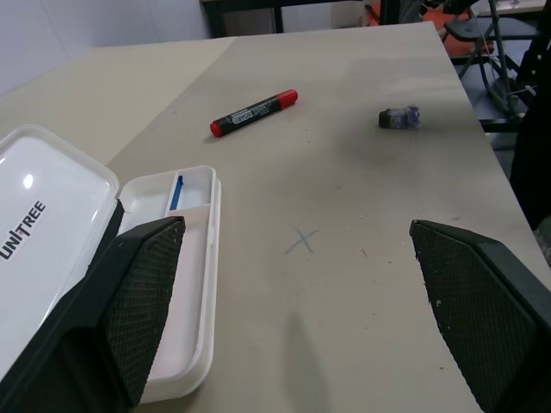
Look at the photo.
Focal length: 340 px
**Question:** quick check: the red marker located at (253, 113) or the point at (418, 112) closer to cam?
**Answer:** the point at (418, 112)

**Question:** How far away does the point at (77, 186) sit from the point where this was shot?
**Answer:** roughly 26.1 centimetres

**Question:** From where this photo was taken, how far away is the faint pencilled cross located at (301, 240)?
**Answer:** roughly 24.3 centimetres

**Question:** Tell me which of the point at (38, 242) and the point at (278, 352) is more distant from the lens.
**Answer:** the point at (38, 242)

